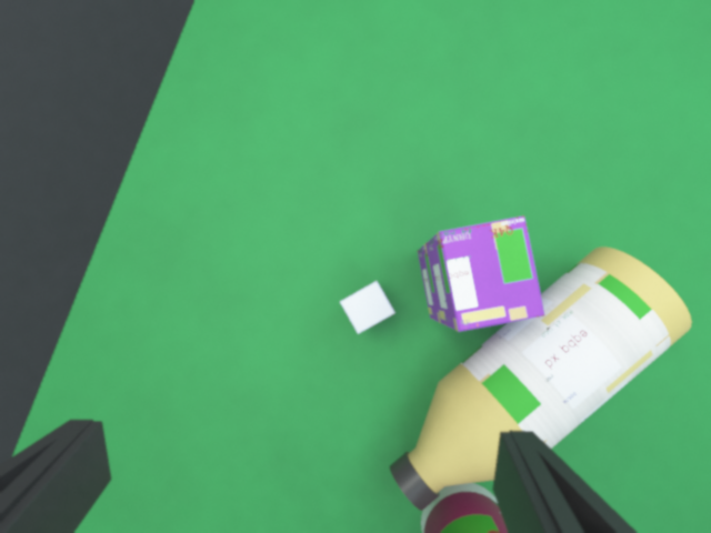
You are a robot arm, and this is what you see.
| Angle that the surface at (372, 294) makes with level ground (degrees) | 0 |
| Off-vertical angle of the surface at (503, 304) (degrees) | 90 |
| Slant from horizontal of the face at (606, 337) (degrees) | 6 |
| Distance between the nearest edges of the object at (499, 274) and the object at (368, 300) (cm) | 2.5 |
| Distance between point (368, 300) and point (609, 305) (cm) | 12.7 |
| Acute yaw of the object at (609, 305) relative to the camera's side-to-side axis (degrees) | 40 |
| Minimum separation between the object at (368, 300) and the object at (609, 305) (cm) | 5.0 |
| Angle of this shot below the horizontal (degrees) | 86 |
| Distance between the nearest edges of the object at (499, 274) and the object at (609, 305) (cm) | 0.9 |
